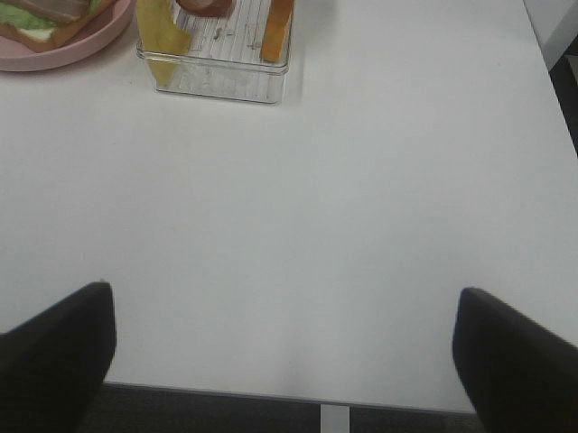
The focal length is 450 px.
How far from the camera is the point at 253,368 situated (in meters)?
0.306

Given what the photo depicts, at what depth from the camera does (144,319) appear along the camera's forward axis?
31.7 cm

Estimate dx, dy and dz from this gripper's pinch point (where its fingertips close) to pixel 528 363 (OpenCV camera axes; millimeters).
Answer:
(47, 1, -30)

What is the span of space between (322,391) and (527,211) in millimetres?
233

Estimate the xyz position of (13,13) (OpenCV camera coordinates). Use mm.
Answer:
(-258, -174, 426)

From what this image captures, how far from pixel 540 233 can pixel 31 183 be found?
41.8 cm

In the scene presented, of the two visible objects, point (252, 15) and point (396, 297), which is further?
point (252, 15)

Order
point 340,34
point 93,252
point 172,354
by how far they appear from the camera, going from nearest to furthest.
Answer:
point 172,354
point 93,252
point 340,34

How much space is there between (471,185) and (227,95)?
23.6 cm

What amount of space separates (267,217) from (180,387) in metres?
0.139

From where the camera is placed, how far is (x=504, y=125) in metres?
0.439

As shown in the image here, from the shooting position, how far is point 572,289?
0.356 m

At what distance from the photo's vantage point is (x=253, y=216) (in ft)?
1.199

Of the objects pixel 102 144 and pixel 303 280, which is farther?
pixel 102 144

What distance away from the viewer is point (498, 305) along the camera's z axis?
0.351ft

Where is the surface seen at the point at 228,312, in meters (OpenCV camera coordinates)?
(-0.043, 0.081, 0.324)

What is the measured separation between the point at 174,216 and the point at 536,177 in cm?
31.9

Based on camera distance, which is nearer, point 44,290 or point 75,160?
point 44,290

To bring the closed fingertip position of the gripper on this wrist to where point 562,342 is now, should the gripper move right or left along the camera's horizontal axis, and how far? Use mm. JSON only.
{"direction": "right", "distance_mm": 55}

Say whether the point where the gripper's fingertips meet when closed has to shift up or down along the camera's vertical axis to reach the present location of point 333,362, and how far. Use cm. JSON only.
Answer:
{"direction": "down", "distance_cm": 8.1}

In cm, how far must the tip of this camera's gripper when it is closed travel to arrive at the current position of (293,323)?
21.1

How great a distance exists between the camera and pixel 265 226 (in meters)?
0.362

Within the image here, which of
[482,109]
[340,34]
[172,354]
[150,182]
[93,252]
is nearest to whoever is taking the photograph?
[172,354]

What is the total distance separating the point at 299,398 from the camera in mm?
300

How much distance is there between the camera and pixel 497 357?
0.334ft

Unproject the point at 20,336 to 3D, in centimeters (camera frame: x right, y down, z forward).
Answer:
(-5.1, 2.6, 8.6)

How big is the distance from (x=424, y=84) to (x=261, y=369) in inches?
12.52
